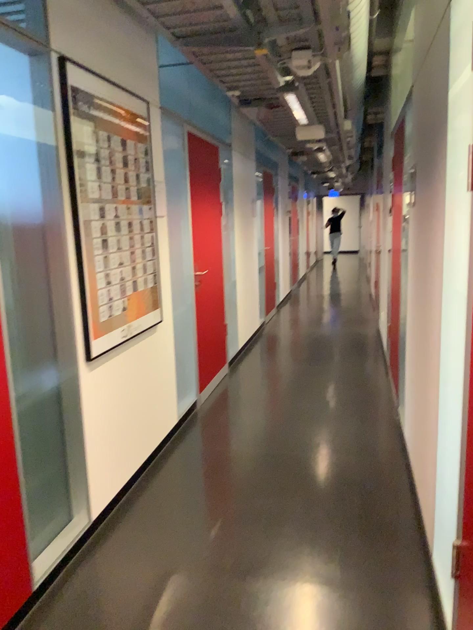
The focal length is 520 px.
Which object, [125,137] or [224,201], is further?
[224,201]

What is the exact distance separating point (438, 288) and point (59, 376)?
1643mm

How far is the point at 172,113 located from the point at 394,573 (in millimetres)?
2991

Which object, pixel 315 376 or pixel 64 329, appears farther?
pixel 315 376

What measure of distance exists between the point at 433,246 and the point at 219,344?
2.97m

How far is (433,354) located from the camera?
2105 mm

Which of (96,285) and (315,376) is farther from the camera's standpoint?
(315,376)

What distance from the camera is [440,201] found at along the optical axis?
2.02 meters

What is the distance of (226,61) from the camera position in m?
2.88

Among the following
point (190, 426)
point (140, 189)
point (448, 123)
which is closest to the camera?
point (448, 123)

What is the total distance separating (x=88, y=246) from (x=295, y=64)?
1.67 metres

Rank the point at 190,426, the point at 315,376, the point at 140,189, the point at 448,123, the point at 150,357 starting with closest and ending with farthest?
1. the point at 448,123
2. the point at 140,189
3. the point at 150,357
4. the point at 190,426
5. the point at 315,376

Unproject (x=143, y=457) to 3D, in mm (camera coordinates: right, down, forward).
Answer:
(-538, 871, 3033)

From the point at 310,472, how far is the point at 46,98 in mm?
2327

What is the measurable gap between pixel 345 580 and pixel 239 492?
818 mm

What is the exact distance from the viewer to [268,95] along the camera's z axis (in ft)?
12.6

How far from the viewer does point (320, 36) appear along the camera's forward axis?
269 centimetres

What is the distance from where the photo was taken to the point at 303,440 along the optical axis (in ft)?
11.2

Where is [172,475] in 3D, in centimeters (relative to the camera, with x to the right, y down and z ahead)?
(-36, 97, 302)

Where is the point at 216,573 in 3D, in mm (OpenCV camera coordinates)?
(-77, 1100, 2160)

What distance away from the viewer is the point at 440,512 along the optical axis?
193cm

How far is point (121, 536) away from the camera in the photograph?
96.2 inches

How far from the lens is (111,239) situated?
2547 millimetres
